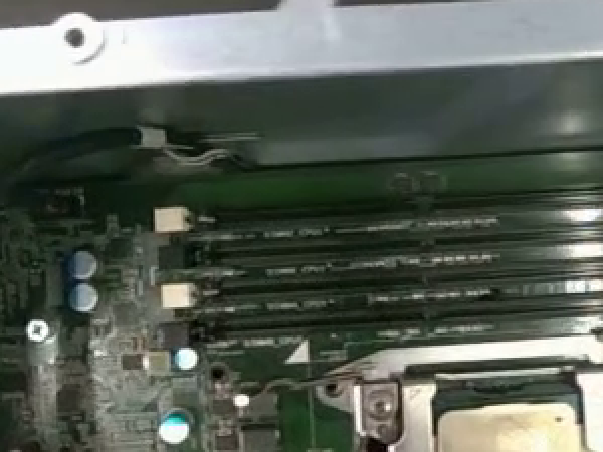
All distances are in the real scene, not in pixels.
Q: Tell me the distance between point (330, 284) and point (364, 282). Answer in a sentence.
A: The distance from point (330, 284) to point (364, 282) is 1.0 cm.
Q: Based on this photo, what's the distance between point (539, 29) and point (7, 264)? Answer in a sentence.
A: The distance from point (539, 29) to point (7, 264) is 18.1 cm.
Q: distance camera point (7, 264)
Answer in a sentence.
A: From where the picture was taken, point (7, 264) is about 22.3 cm away.
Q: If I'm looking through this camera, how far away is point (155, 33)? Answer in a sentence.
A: In camera coordinates, point (155, 33) has a depth of 7.9 cm.
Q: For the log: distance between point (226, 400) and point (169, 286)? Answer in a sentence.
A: The direct distance between point (226, 400) and point (169, 286) works out to 4.0 cm.
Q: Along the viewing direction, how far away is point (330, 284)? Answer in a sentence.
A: The distance between the lens and point (330, 284) is 22.6 cm.
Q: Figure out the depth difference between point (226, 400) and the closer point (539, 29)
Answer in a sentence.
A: The extra depth of point (226, 400) over point (539, 29) is 14.4 cm.
